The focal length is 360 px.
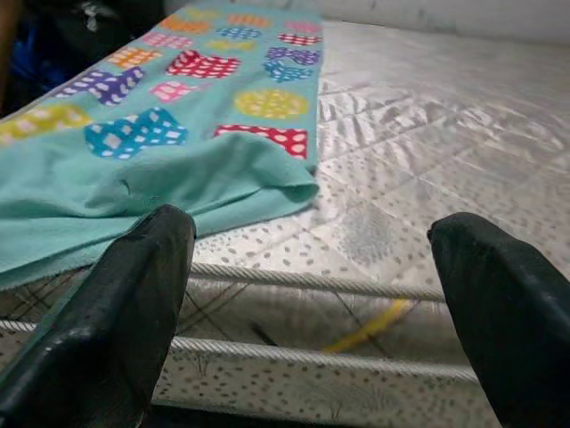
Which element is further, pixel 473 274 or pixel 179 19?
pixel 179 19

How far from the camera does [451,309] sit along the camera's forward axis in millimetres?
94

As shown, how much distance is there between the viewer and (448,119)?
686mm

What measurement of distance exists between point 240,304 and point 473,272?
26.6cm

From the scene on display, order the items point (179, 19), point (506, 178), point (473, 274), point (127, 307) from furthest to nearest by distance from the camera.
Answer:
point (179, 19) > point (506, 178) > point (473, 274) > point (127, 307)

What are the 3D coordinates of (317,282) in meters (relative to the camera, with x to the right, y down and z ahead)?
(0.027, 0.065, 0.325)

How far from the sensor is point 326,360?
0.330 metres

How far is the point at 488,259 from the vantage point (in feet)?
0.245

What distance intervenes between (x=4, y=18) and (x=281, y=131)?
791 mm

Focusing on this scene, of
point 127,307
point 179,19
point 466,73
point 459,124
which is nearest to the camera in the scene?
point 127,307

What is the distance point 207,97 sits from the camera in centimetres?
63.5

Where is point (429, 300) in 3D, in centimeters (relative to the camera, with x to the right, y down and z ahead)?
(12.9, 8.2, 32.6)

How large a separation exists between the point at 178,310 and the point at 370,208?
1.208 feet

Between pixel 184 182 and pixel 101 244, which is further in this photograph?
pixel 184 182

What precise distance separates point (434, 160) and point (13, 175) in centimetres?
54.2

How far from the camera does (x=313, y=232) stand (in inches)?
15.18

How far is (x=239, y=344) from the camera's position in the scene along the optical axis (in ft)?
1.095

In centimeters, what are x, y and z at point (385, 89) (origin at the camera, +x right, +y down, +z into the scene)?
(21.6, -26.3, 79.5)

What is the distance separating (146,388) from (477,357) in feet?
0.231

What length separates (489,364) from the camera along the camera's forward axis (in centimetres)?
7.6

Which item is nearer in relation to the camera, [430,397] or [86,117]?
[430,397]

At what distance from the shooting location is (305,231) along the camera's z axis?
386 millimetres

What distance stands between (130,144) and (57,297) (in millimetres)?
234
